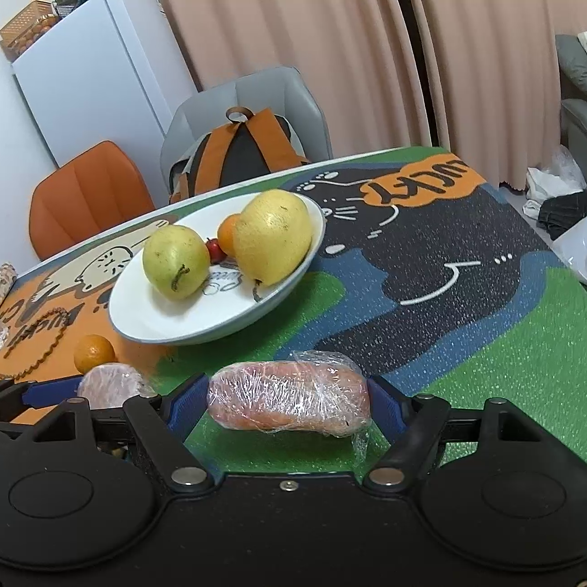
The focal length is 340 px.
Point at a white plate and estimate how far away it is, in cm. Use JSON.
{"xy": [225, 306], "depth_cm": 27.6}
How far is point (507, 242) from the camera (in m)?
0.24
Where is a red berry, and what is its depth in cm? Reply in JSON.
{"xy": [217, 255], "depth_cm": 32.3}
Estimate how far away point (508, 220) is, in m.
0.26
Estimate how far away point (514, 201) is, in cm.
146.3
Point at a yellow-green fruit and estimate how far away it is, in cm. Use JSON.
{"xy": [272, 231], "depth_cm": 24.5}
